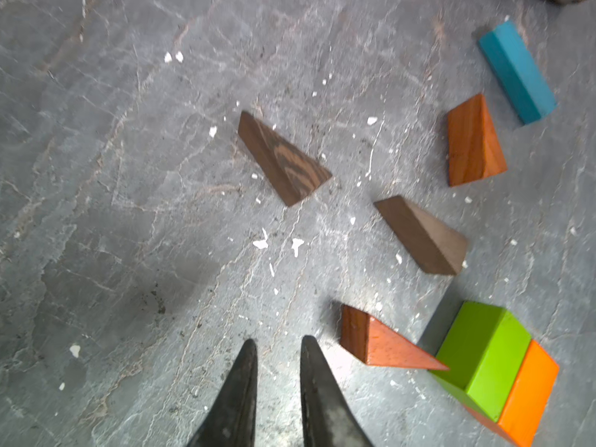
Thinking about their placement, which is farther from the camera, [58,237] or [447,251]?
[447,251]

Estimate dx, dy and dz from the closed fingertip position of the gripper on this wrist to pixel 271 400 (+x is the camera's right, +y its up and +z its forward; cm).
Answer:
(-0.9, -5.2, 5.5)

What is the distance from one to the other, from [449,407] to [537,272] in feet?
0.450

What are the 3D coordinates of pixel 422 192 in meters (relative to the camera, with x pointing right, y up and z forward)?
(0.097, 0.024, 0.204)

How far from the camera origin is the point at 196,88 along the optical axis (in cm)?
15.5

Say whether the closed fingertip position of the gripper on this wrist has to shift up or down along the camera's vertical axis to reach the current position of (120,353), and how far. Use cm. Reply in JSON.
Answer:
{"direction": "down", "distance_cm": 1.8}

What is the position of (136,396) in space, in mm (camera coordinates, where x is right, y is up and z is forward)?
(-86, -86, 129)

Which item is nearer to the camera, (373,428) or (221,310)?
(221,310)

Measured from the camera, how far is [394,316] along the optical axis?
185 mm

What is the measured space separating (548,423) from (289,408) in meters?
0.217

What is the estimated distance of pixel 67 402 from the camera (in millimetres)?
120

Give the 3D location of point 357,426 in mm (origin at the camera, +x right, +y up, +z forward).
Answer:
(14, -46, 64)

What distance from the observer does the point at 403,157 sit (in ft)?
0.663

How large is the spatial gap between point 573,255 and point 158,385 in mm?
354

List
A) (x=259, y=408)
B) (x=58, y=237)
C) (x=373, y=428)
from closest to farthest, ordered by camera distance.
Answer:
(x=58, y=237)
(x=259, y=408)
(x=373, y=428)

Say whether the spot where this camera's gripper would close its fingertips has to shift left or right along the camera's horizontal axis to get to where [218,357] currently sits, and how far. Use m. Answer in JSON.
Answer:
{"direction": "left", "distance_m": 0.039}

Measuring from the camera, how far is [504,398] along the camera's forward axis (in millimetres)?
170

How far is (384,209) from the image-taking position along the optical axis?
18.1 cm

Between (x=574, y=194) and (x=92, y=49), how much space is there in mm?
416

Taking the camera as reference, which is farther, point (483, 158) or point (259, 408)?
point (483, 158)

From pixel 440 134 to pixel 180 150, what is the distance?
205mm

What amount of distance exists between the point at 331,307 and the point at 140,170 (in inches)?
5.67

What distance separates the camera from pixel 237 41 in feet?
0.548

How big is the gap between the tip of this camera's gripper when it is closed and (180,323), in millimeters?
74

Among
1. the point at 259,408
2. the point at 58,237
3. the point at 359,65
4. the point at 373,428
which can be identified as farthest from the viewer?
the point at 359,65

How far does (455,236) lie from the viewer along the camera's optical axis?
0.172m

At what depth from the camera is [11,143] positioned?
120mm
